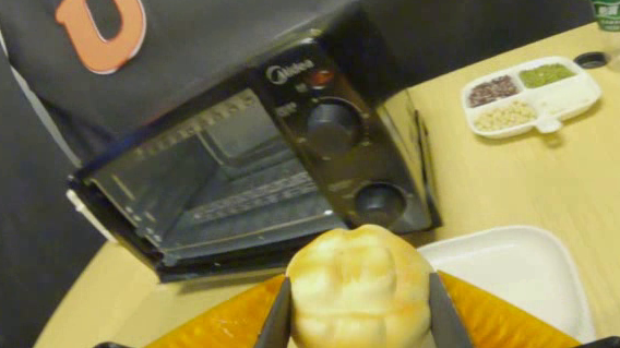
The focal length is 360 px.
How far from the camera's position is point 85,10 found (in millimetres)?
672

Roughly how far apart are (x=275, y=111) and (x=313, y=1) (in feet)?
1.551

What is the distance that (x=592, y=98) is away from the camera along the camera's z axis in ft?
0.866

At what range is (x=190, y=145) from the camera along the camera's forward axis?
1.616 ft

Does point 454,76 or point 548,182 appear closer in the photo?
point 548,182

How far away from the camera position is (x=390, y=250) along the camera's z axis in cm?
13.5

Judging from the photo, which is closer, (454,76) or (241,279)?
(241,279)

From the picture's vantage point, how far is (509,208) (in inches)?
9.89

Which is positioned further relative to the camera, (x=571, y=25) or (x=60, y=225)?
(x=60, y=225)

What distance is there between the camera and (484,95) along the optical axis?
0.390 metres

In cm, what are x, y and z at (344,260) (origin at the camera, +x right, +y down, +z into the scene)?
(1.3, 3.9, 13.4)

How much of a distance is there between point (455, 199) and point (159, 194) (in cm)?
33.7

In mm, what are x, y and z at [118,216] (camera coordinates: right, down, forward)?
(-213, 58, 344)

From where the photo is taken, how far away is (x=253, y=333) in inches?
4.07

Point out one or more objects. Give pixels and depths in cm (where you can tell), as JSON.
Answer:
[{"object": "oven", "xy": [264, 178]}, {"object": "bun", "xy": [359, 298], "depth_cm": 12.3}]

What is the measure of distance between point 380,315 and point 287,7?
2.082ft

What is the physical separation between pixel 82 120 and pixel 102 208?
2.362 feet

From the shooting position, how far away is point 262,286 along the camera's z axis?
0.141 metres
